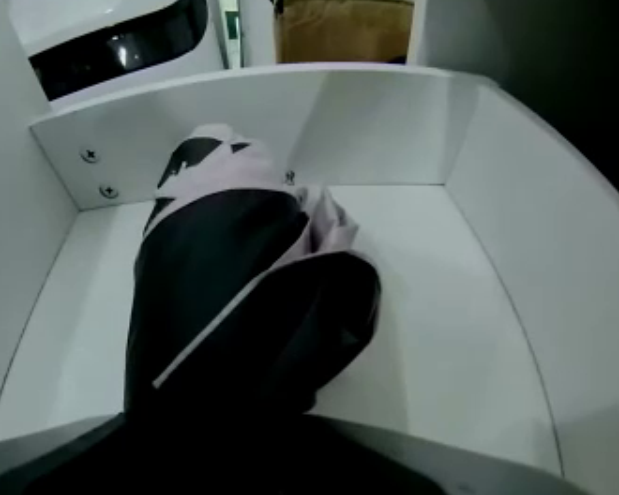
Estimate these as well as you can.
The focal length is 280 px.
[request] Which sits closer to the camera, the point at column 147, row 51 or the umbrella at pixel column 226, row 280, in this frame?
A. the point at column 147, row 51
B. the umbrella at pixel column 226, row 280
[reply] B
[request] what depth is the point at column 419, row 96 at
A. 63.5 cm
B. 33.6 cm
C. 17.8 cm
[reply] C
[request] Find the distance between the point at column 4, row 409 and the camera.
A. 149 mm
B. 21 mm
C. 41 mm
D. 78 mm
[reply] D
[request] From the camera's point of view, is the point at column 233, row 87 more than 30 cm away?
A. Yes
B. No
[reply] B
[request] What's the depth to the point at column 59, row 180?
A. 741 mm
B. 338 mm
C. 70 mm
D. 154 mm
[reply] D
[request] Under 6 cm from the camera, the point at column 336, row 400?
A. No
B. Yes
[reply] A
